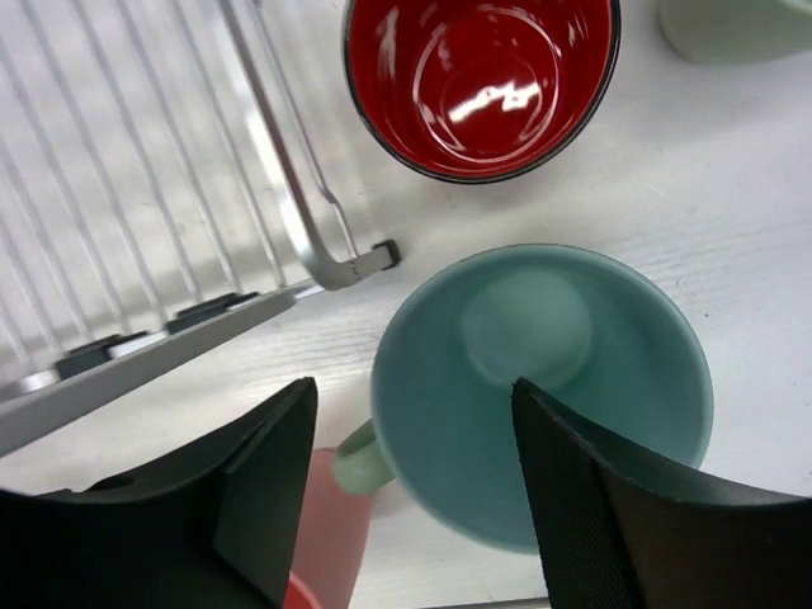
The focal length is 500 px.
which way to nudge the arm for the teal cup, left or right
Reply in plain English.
That's right.
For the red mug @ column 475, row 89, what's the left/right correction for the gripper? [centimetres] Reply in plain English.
I'd say 3 centimeters to the right.
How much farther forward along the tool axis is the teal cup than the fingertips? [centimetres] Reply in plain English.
About 8 centimeters along the axis.
